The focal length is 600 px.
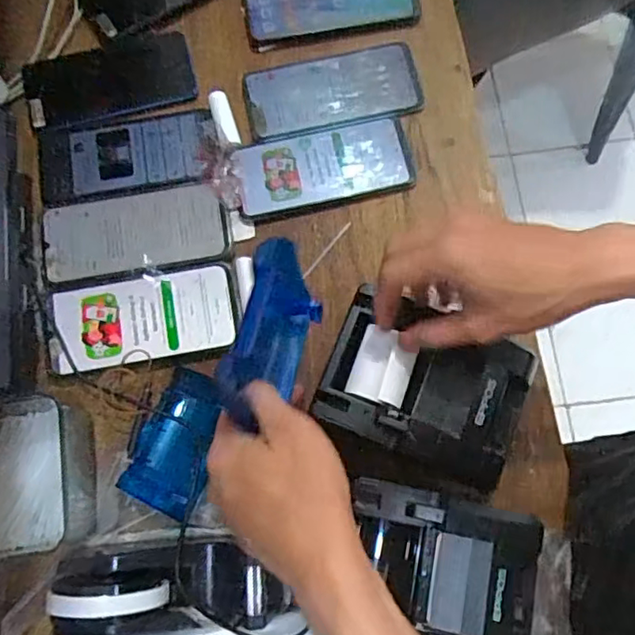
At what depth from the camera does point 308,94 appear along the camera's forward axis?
1.886 ft

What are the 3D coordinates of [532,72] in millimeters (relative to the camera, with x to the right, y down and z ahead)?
(484, -552, 1346)

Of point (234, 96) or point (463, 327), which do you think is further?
point (234, 96)

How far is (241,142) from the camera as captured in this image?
1.825 ft

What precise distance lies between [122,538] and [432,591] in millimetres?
245

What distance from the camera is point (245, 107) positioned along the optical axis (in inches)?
22.43

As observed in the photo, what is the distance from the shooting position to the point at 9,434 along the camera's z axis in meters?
0.480

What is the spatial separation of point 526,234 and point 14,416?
1.353 feet

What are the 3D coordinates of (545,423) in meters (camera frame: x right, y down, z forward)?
(0.191, 0.089, 0.499)

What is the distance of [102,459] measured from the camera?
0.490 metres

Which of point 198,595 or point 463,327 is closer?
point 463,327

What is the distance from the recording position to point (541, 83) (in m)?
1.371

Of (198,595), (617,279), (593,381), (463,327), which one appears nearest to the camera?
(617,279)

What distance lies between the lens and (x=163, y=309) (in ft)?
1.710

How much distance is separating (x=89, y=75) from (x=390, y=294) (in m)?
0.388

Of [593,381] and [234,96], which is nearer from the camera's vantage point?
[234,96]

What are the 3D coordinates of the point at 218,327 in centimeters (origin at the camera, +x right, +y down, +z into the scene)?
(-8.6, 0.9, 51.6)

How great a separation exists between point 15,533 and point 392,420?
0.308m

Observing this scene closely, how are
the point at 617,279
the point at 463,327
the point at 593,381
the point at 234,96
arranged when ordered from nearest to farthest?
the point at 617,279
the point at 463,327
the point at 234,96
the point at 593,381

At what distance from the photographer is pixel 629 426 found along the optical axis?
1.218m

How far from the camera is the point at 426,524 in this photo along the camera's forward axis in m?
0.413

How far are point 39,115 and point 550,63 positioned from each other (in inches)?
46.38

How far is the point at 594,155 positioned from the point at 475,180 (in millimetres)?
941
